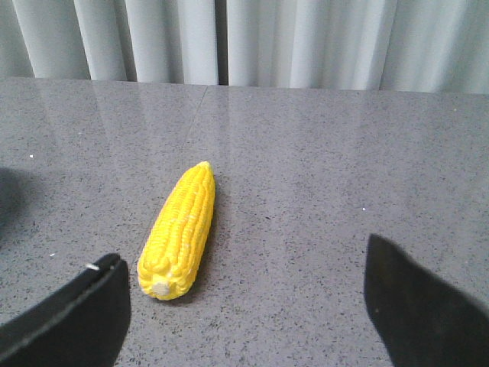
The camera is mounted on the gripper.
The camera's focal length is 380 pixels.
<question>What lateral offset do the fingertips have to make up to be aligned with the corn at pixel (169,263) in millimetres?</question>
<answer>Left: 60 mm.</answer>
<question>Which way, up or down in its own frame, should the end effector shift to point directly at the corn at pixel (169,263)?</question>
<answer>Down.</answer>
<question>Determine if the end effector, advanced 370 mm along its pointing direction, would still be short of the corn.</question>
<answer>No.</answer>
